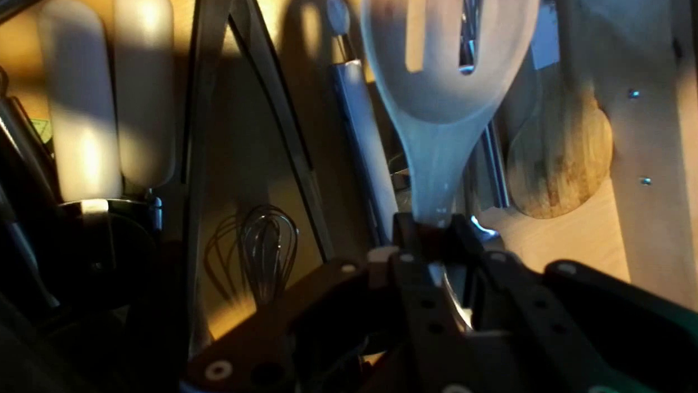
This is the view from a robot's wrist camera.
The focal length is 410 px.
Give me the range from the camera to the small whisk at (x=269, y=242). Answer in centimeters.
28.3
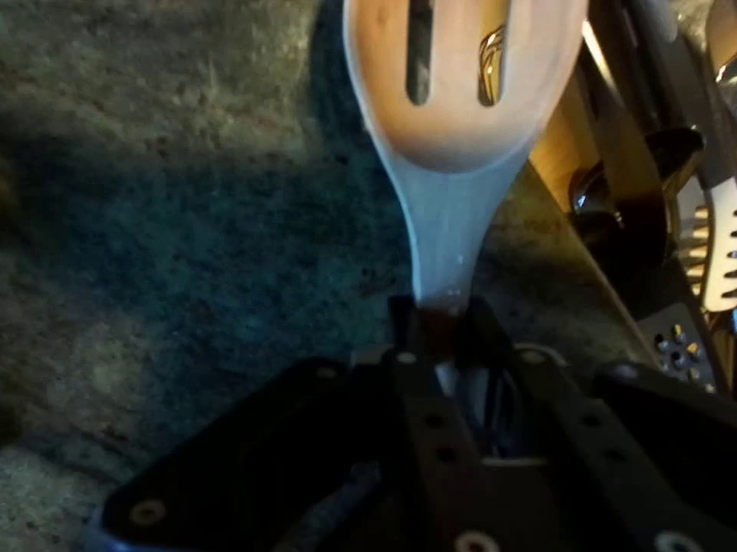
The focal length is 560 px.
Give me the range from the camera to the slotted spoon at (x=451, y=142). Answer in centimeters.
16.0
